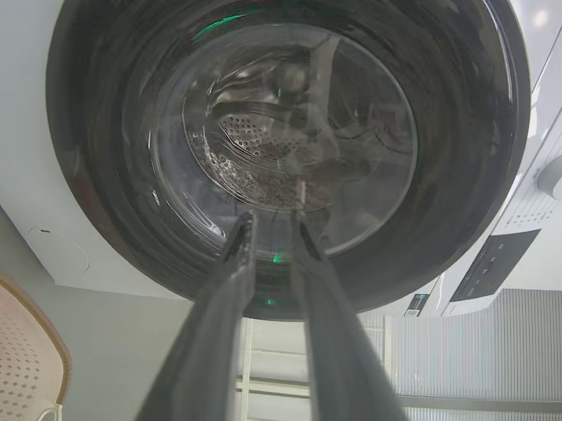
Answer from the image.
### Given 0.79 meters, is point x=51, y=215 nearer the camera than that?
Yes.

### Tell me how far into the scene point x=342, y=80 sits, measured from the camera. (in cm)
30.1 centimeters.

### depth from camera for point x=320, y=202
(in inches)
16.1 inches.

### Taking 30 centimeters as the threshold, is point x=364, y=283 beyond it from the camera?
Yes.

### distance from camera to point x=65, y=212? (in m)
0.450 meters.

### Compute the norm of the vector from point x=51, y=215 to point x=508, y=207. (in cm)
68.4 centimeters.

